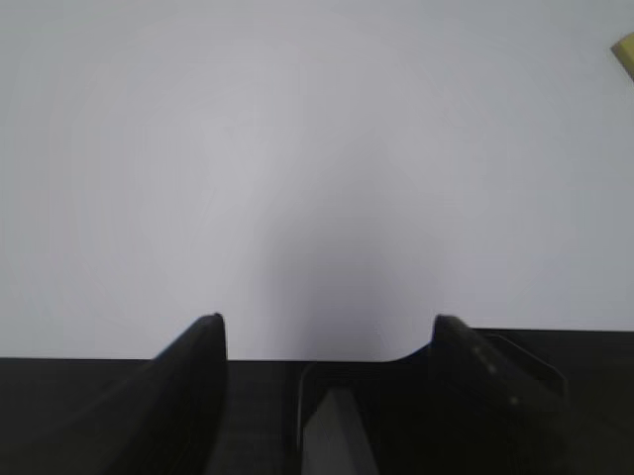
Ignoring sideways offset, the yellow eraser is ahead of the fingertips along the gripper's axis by 271mm.
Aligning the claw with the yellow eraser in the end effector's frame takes 215mm right and 62mm up.
